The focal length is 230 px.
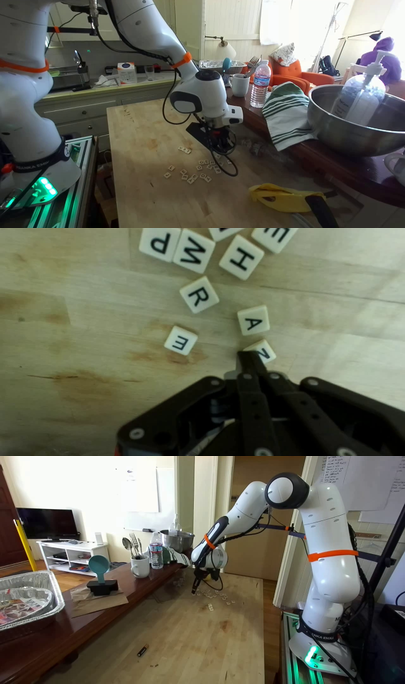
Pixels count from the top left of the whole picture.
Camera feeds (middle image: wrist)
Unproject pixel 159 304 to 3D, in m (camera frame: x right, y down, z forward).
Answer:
(-0.029, -0.025, 0.151)

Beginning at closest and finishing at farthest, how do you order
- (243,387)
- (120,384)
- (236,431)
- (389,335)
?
(236,431), (243,387), (389,335), (120,384)

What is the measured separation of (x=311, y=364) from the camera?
182mm

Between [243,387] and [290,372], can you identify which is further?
[290,372]

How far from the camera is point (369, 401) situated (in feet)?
0.343

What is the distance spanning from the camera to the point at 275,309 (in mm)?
153

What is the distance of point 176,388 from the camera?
0.200m

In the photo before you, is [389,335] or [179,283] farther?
[389,335]

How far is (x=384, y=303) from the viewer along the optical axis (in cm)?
15.0

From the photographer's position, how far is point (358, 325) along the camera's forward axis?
160 millimetres

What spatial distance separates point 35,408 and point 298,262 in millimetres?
253

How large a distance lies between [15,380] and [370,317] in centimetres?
27.7

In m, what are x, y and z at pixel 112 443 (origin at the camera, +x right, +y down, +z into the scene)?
(-0.031, 0.034, 0.079)

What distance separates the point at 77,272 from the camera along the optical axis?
0.455ft

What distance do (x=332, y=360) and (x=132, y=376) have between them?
15.9 cm

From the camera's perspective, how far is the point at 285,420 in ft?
0.316

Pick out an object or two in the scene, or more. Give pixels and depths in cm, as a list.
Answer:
- tile [254, 320]: 15.3 cm

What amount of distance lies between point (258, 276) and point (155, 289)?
0.064m
